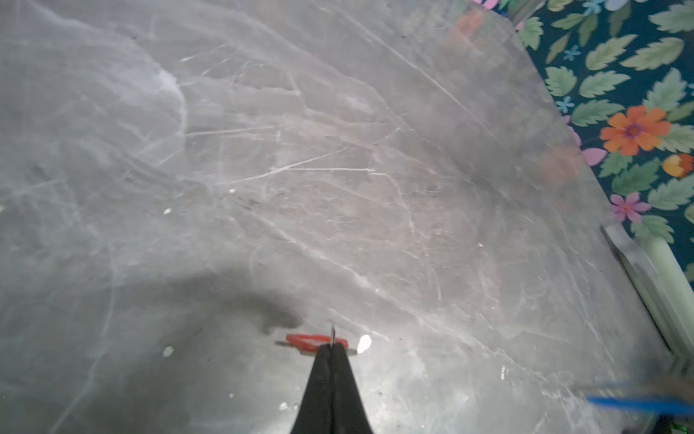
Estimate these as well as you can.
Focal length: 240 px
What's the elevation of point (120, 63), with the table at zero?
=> About 0.0 cm.
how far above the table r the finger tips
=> About 6.7 cm.
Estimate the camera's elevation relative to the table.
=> About 16.4 cm.
